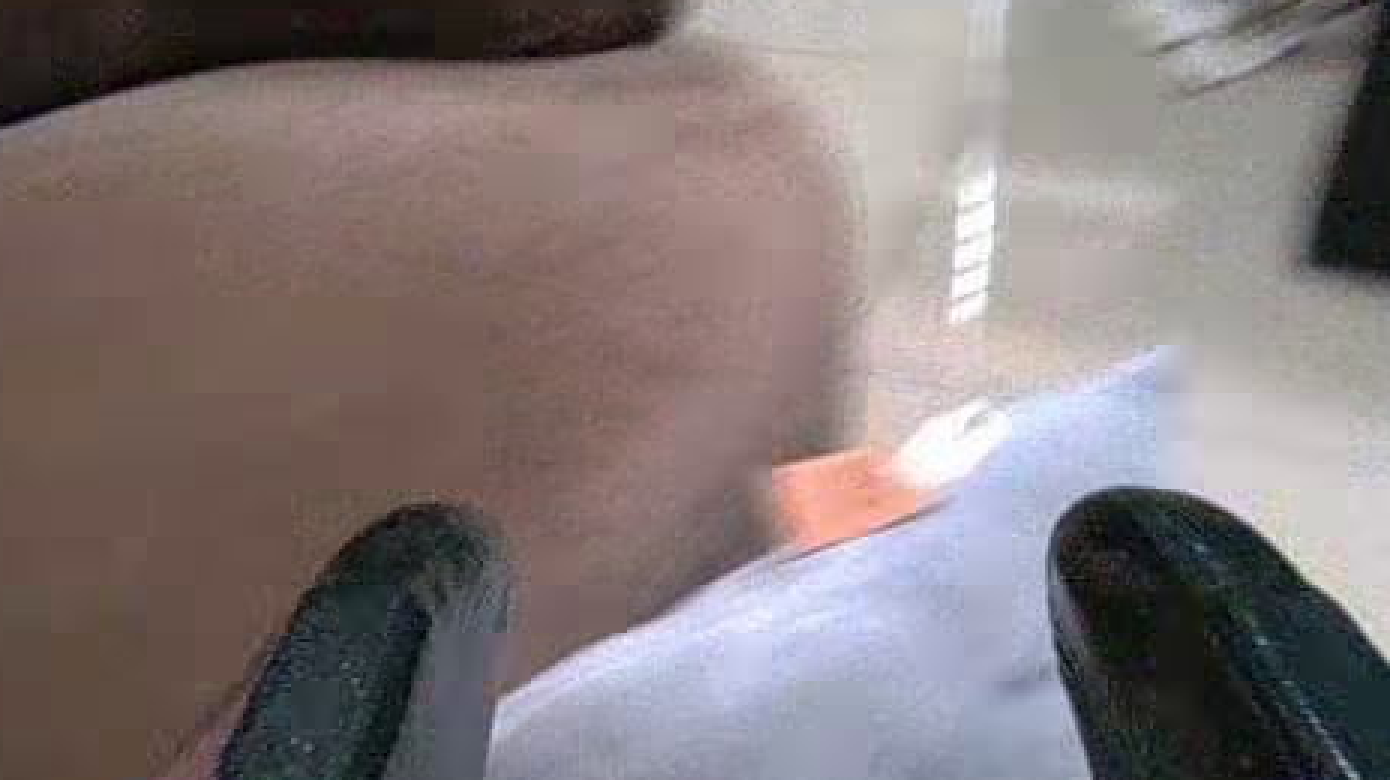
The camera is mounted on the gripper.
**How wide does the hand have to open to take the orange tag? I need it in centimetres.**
4.2

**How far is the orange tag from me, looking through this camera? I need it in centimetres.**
41.4

